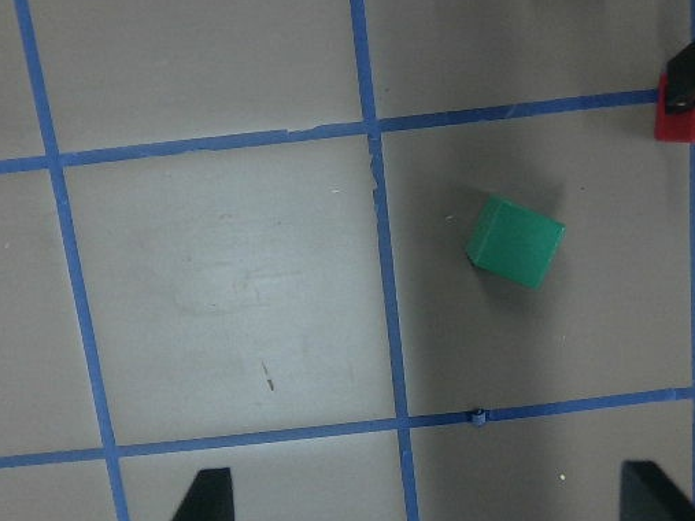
Question: Is the point at <170, 494> nearer than 1 m to the camera or not?
Answer: Yes

Question: Find the distance between the point at <533, 236> and the camera.
Answer: 0.428 m

Question: Estimate how far the point at <533, 236> lies from the point at <289, 402> in the physical scene.
Answer: 0.236 m

Question: From this vantage point, how far off is the point at <81, 73>?
Answer: 0.467 m

Question: Let me know the depth of the point at <381, 442>.
Answer: 0.527 m

